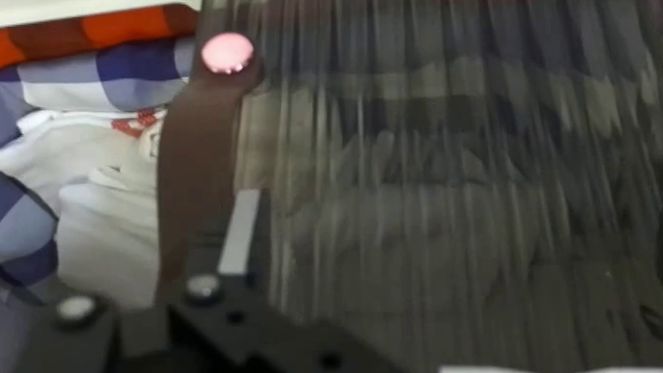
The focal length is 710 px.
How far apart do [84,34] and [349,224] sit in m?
0.188

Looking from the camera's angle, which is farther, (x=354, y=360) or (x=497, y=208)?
(x=497, y=208)

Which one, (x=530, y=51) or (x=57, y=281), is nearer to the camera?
(x=530, y=51)

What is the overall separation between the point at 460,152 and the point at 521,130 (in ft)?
0.064

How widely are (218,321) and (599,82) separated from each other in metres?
0.154

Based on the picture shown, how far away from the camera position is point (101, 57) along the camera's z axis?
1.084 feet

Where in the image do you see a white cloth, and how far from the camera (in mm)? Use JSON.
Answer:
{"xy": [106, 236], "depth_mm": 399}

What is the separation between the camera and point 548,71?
0.718 feet

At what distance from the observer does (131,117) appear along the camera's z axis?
0.351 metres

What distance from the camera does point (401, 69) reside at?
0.228m

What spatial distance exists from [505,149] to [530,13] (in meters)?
0.051

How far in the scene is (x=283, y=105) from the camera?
226mm

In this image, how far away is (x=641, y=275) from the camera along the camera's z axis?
7.44 inches

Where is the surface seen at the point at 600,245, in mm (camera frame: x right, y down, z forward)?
(73, 16, 194)

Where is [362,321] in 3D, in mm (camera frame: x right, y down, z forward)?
(8, 36, 194)

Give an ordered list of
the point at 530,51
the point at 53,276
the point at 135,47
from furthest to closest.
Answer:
the point at 53,276, the point at 135,47, the point at 530,51

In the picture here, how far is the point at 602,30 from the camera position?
0.222 m

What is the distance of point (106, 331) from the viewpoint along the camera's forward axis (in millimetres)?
104
